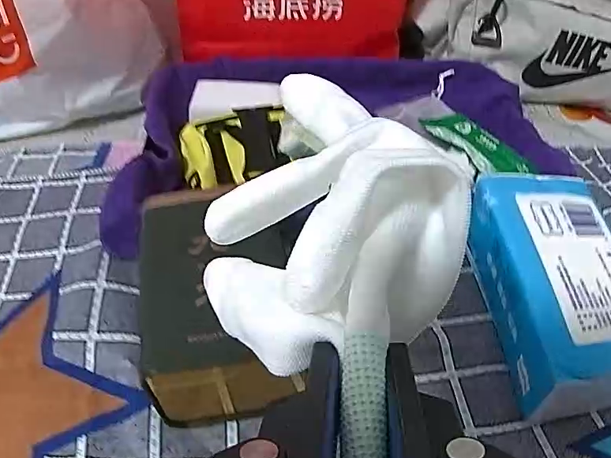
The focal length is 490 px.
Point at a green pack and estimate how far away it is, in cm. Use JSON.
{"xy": [489, 154], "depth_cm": 40.3}
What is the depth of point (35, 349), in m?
0.247
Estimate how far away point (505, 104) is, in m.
0.452
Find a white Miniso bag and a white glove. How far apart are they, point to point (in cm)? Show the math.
White Miniso bag: at (33, 34), depth ≈ 30.6 cm
White glove: at (375, 258), depth ≈ 11.2 cm
Gap across the image ≈ 31.7 cm
Depth gap = 30.6 - 11.2 = 19.4 cm
Total distance = √(gap across the image² + depth gap²) = √(31.7² + 19.4²) = 37.2 cm
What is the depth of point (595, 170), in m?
0.446
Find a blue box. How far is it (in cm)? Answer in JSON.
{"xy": [577, 333], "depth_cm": 23.6}
